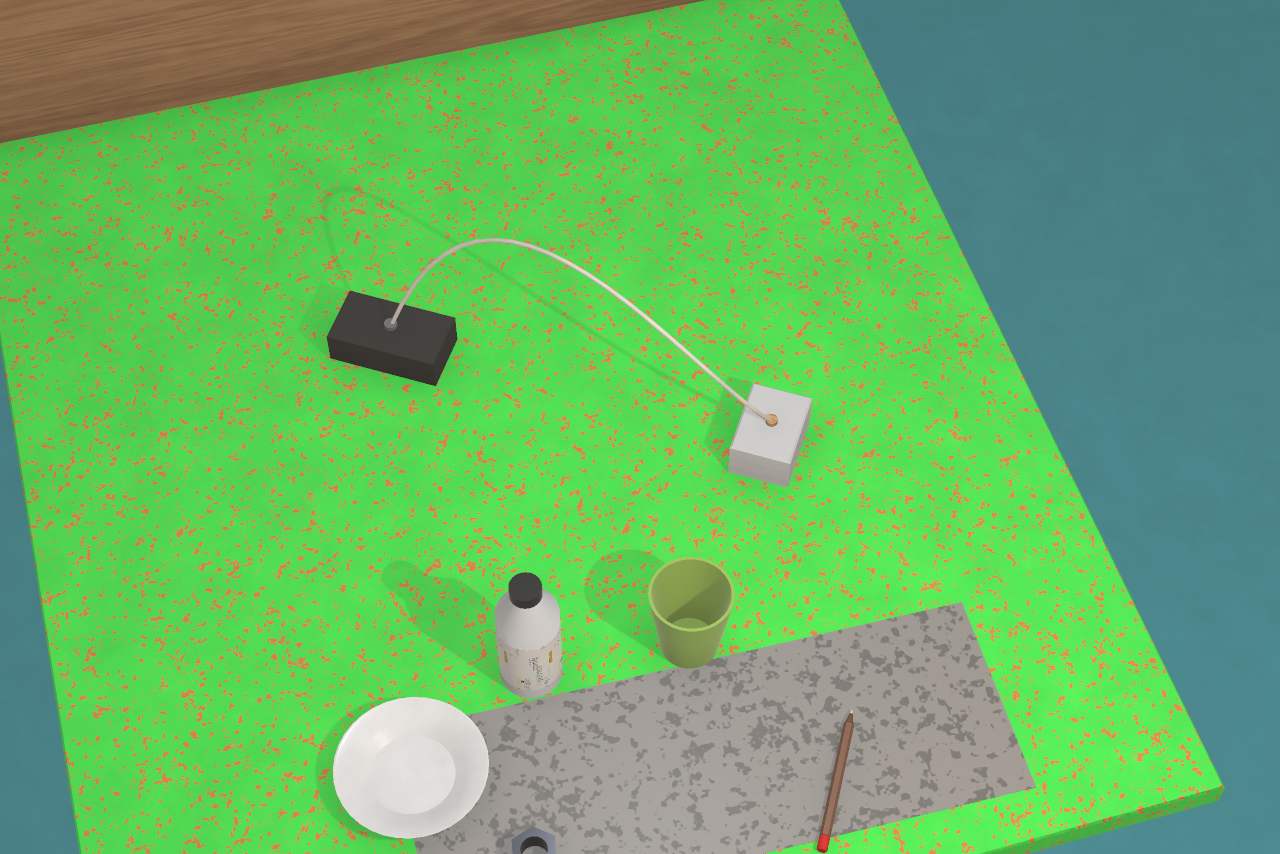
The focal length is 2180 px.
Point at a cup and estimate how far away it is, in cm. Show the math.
Location: (691, 607)
Opposite edges: (682, 557), (707, 662)
Size in the image = √((707 - 682)² + (662 - 557)²) = 108 px
Physical size ≈ 10.2 cm
Depth = focal length × physical size / size in the image = 2180 × 10.2 / 108 = 205.9 cm
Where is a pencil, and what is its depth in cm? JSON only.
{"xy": [835, 785], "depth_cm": 197.6}
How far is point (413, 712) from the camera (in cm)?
201.0
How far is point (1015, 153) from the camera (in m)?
3.396
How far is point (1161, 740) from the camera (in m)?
2.014
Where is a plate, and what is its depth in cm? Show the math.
Location: (410, 767)
Opposite edges: (333, 767), (488, 767)
Size in the image = 488 - 333 = 155 px
Physical size ≈ 14.0 cm
Depth = focal length × physical size / size in the image = 2180 × 14.0 / 155 = 196.9 cm
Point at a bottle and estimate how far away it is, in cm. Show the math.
Location: (528, 637)
Opposite edges: (496, 636), (560, 633)
Size in the image = √((560 - 496)² + (636 - 633)²) = 64 px
Physical size ≈ 5.7 cm
Depth = focal length × physical size / size in the image = 2180 × 5.7 / 64 = 194.2 cm
